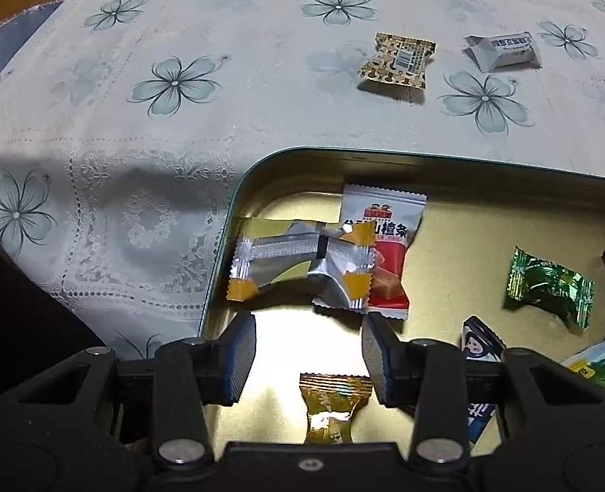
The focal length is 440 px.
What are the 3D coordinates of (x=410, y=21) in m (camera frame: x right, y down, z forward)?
(0.104, -0.216, 0.375)

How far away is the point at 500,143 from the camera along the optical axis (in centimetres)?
28.9

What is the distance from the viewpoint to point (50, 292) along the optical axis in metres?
0.291

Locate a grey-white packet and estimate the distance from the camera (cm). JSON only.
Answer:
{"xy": [505, 51], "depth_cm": 32.2}

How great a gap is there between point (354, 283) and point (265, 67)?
0.710ft

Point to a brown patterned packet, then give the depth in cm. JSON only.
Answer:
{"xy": [396, 63], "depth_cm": 31.1}

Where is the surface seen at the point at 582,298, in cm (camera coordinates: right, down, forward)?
(15.8, 3.2, 21.1)

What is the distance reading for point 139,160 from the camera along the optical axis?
293mm

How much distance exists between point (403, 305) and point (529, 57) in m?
0.276

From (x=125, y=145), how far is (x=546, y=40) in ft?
1.359

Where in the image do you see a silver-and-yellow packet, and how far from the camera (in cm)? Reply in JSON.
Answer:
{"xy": [296, 256], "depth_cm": 22.1}

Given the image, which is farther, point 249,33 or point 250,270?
point 249,33

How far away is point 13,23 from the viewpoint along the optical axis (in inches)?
20.91

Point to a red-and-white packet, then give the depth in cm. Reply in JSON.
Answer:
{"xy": [385, 225], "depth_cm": 23.6}

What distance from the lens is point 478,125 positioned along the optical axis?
0.298m

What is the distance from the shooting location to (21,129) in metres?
0.319

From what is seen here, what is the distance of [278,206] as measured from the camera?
0.845 ft

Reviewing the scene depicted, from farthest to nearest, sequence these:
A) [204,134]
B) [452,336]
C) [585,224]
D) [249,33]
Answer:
[249,33]
[204,134]
[585,224]
[452,336]

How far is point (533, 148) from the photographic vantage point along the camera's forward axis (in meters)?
0.288

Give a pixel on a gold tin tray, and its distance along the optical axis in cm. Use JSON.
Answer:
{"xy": [484, 175], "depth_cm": 24.1}

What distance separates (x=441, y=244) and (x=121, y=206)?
0.745 ft

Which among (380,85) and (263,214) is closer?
(263,214)
